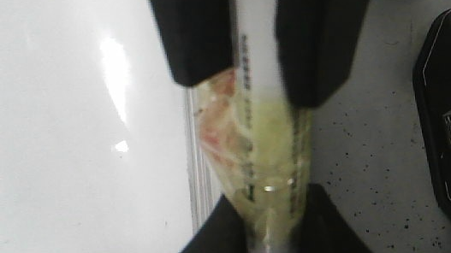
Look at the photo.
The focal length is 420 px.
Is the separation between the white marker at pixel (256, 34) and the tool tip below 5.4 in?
yes
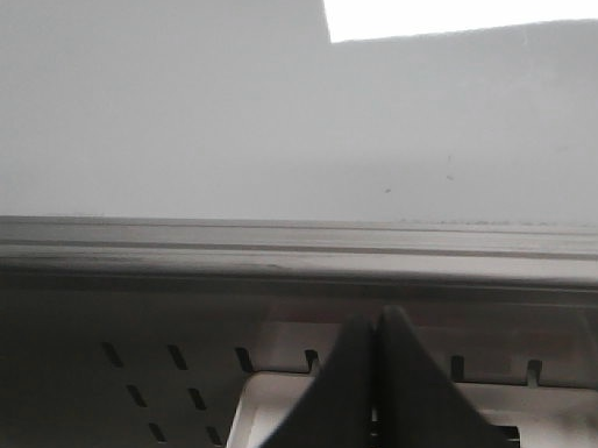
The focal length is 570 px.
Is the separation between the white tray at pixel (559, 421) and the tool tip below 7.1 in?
no
